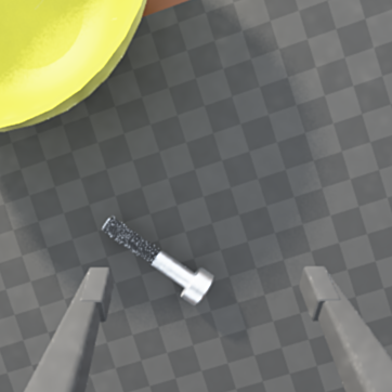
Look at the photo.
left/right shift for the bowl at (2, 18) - 125 millimetres left.
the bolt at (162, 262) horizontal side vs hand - Left.
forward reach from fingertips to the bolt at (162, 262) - 69 millimetres.
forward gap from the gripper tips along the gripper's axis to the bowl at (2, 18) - 169 millimetres.
